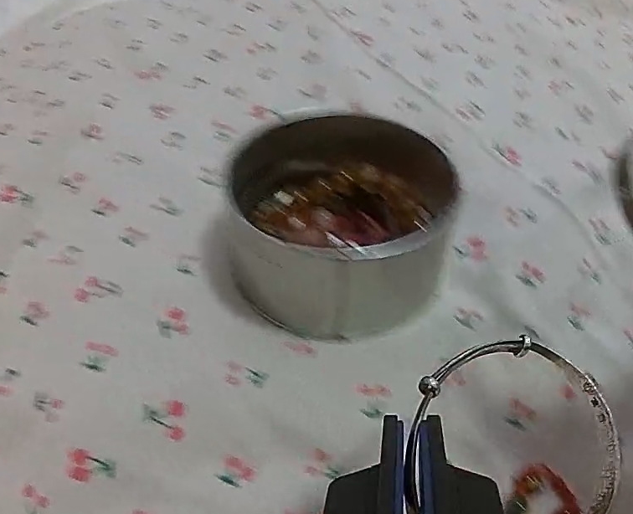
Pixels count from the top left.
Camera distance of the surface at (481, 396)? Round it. 0.19m
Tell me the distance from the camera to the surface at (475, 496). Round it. 0.09m
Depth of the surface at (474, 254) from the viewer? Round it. 0.24m
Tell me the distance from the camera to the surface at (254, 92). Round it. 0.32m
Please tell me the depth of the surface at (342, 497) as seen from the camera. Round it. 0.09m
